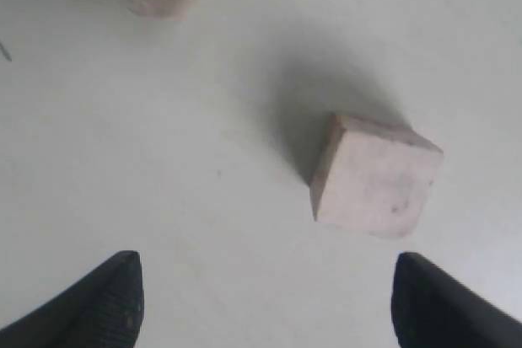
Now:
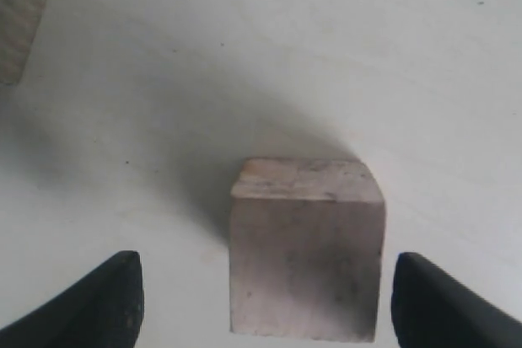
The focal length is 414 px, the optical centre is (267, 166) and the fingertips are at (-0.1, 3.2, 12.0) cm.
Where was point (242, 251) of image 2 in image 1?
[340, 166]
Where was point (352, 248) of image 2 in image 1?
[415, 178]
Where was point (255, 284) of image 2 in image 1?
[343, 190]
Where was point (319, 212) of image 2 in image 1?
[400, 151]
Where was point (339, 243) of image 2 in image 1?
[407, 173]
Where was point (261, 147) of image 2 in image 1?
[346, 106]
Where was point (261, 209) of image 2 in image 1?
[363, 141]
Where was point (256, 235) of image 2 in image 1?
[353, 158]
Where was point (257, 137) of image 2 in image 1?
[345, 99]
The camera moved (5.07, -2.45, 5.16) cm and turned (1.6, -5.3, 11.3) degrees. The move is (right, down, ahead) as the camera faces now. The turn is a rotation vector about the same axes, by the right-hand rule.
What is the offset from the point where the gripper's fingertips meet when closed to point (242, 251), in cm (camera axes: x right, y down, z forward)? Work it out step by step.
In image 1: (340, 166)
Lens distortion: small
Corrected for the turn = (340, 166) rotated by (-1.6, 5.3, -11.3) degrees = (380, 159)
Disparity in x = 380 - 242 = 138 px
Pixels from centre = 380 - 267 = 113 px
Depth = (focal length × move right - pixels from centre × move ahead) / disparity = (414 × 5.07 - 113 × 5.16) / 138 = (2098.98 - 583.08) / 138 = 1515.9 / 138 = 11.0 cm
Right of the camera = (x - centre x) × depth / focal length = (242 - 267) × 11.0 / 414 = -0.7 cm
Down from the camera = (y - centre y) × depth / focal length = (251 - 166) × 11.0 / 414 = 2.3 cm
From the fingertips = (right, down, depth) - fingertips = (-0.7, 2.3, 11.0) - (-0.1, 3.2, 12.0) = (-0.6, -0.9, -1.0) cm
Would the fingertips close on that exact spot? maybe
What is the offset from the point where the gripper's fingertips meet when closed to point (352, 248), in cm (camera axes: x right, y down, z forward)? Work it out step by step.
In image 1: (415, 178)
Lens distortion: small
Corrected for the turn = (415, 178) rotated by (-1.6, 5.3, -11.3) degrees = (460, 156)
Disparity in x = 460 - 352 = 108 px
Pixels from centre = 460 - 267 = 193 px
Depth = (focal length × move right - pixels from centre × move ahead) / disparity = (414 × 5.07 - 193 × 5.16) / 108 = (2098.98 - 995.88) / 108 = 1103.1 / 108 = 10.2 cm
Right of the camera = (x - centre x) × depth / focal length = (352 - 267) × 10.2 / 414 = 2.1 cm
Down from the camera = (y - centre y) × depth / focal length = (248 - 166) × 10.2 / 414 = 2.0 cm
From the fingertips = (right, down, depth) - fingertips = (2.1, 2.0, 10.2) - (-0.1, 3.2, 12.0) = (2.2, -1.2, -1.8) cm
Would the fingertips close on that exact spot? no
